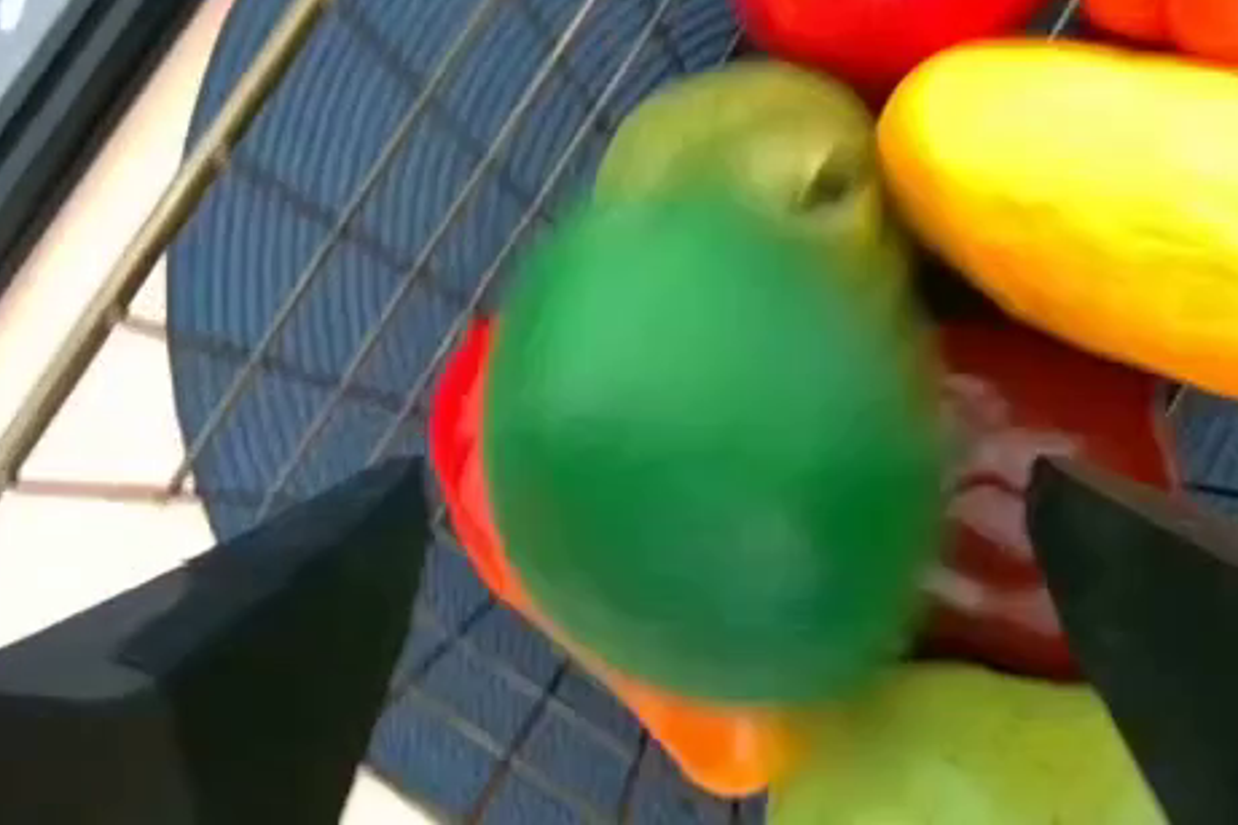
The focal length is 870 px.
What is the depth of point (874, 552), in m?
0.122
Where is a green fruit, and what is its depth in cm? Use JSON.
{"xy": [712, 431], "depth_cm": 11.2}
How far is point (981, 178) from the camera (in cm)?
15.4
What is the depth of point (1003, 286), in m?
0.159
